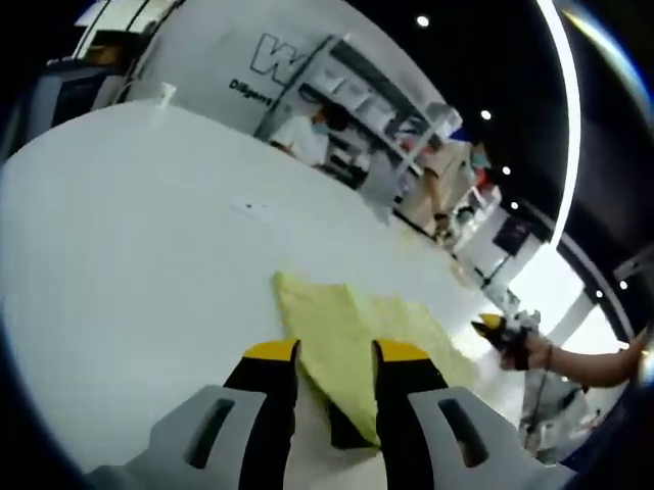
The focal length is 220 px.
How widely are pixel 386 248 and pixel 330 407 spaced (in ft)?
1.684

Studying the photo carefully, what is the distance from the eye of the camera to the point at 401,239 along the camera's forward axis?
2.770ft

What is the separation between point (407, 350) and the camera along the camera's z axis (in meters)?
0.087

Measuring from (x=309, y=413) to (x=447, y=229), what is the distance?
1.320 meters

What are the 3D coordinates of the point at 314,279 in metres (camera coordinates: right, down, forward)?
(-0.024, 0.046, 0.287)

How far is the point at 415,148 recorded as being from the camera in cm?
224.8

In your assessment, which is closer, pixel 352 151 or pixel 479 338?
pixel 479 338

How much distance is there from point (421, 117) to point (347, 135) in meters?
0.982

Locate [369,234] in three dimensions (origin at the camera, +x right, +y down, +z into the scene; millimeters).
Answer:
(108, -29, 628)

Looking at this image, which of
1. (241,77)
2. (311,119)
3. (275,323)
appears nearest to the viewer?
(275,323)

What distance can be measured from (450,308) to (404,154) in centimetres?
217.0

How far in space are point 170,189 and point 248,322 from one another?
8.49 inches

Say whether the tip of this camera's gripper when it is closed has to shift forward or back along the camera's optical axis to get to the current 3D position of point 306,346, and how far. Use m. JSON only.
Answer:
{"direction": "forward", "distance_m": 0.058}

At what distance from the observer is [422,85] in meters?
2.335

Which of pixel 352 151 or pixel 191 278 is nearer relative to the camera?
pixel 191 278

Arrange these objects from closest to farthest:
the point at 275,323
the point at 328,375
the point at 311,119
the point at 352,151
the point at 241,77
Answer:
the point at 328,375 < the point at 275,323 < the point at 311,119 < the point at 241,77 < the point at 352,151

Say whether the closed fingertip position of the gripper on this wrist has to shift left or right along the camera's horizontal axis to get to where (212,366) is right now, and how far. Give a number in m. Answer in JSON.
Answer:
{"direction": "left", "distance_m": 0.083}

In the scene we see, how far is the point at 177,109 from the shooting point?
1.678 feet

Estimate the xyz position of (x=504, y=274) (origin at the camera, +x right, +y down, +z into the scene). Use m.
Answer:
(4.011, 0.695, 3.869)

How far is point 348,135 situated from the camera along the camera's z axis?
2575mm

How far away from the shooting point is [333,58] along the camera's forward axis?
1.825m

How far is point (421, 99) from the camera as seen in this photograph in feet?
8.151

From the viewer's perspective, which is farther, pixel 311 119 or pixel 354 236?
pixel 311 119

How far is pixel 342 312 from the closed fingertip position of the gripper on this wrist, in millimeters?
137

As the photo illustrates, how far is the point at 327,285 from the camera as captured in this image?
0.289 m

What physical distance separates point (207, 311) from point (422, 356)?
161 mm

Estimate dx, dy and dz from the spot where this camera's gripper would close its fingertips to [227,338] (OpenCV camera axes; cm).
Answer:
(-8.1, 2.5, 2.3)
